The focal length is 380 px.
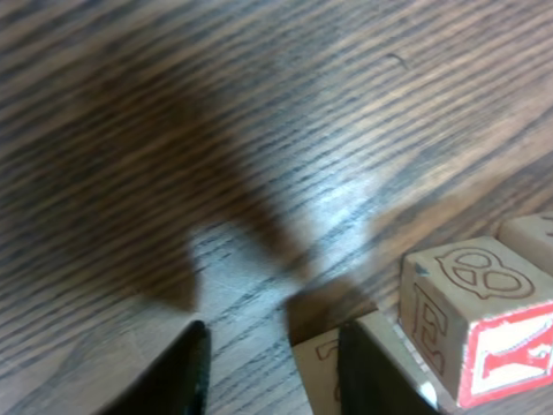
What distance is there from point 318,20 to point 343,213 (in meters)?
0.048

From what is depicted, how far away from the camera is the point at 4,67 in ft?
0.234

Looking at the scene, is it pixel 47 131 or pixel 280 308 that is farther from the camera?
pixel 280 308

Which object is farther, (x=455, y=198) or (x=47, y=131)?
(x=455, y=198)

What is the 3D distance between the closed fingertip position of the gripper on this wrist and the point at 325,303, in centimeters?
2.5

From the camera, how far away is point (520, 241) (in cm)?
10.8

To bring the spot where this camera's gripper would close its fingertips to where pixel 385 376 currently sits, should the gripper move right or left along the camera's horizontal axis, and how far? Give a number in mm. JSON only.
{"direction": "right", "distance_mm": 22}

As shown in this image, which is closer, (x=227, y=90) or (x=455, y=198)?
(x=227, y=90)

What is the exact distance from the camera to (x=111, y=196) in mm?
86

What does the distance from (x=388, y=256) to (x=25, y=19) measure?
0.103 meters

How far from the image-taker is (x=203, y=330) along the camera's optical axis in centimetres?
8.7

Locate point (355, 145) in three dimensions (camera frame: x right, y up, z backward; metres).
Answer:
(0.020, 0.015, -0.094)

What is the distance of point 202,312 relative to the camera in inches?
4.13

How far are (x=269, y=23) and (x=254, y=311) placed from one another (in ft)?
0.247

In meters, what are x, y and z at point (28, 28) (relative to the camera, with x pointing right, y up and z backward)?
(-0.047, 0.034, -0.070)

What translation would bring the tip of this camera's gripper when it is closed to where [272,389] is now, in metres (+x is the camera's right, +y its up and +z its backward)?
(0.001, -0.026, -0.028)

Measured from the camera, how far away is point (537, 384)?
0.324ft

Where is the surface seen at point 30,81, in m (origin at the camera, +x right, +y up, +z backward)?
(-0.049, 0.025, -0.073)

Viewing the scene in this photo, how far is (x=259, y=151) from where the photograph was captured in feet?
0.293

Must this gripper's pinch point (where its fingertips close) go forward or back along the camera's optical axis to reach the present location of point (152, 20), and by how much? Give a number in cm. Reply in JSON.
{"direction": "back", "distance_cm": 2.2}

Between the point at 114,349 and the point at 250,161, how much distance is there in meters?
0.066

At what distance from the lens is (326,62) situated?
0.276 feet

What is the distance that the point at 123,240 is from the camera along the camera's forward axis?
9.1 cm

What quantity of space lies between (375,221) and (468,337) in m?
0.036

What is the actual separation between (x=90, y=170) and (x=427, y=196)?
8.7 cm
